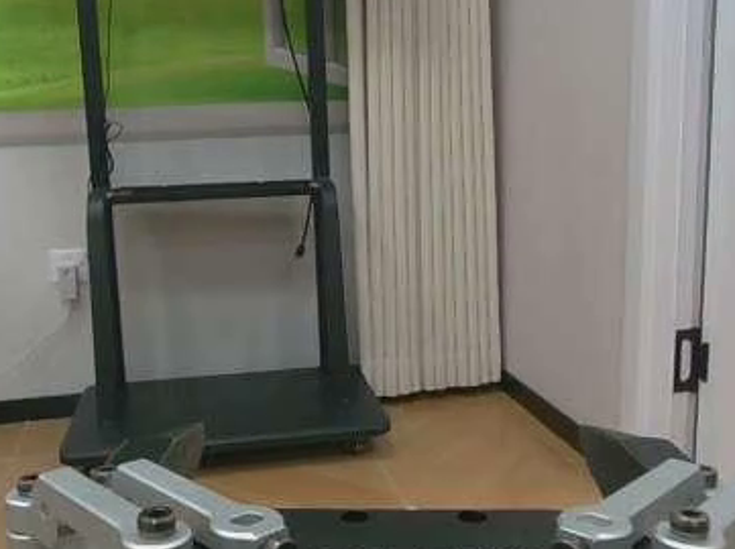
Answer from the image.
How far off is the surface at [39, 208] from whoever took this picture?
1.922 m
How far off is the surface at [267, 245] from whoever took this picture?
2.083 m
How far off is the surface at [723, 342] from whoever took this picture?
1.541 m
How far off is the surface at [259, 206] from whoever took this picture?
2.055 m
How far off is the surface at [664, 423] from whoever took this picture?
1.525 m
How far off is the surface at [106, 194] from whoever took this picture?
1.768 m
